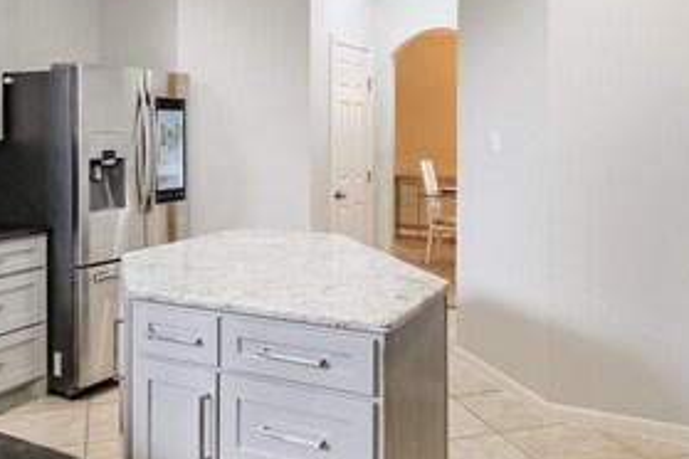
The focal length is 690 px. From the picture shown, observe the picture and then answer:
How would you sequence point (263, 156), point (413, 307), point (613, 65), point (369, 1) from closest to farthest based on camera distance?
point (413, 307), point (613, 65), point (263, 156), point (369, 1)

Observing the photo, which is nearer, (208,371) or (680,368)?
(208,371)

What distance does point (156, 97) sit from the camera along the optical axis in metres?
3.93

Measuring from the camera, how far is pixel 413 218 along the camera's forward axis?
907 centimetres

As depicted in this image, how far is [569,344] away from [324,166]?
2.19 m

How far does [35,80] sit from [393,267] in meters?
2.35

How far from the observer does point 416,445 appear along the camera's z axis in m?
2.12

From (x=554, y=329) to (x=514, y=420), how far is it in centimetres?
48

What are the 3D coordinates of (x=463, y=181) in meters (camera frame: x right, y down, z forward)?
(0.70, -0.30, 4.11)

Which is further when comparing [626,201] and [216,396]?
[626,201]

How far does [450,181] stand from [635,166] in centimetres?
579

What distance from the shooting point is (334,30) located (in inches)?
197

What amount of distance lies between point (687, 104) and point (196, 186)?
287 centimetres

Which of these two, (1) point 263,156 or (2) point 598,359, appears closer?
(2) point 598,359

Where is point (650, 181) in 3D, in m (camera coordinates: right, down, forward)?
(1.39, -0.24, 3.19)

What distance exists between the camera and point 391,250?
22.5ft

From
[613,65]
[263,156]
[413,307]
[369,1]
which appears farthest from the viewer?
[369,1]

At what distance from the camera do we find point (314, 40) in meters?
4.71

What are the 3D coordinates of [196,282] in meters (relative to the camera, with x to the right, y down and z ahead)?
(-0.46, 0.15, 2.18)

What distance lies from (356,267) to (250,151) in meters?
2.47

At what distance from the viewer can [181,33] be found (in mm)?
4290

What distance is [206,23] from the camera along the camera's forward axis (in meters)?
4.39

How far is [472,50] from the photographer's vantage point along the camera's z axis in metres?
3.91
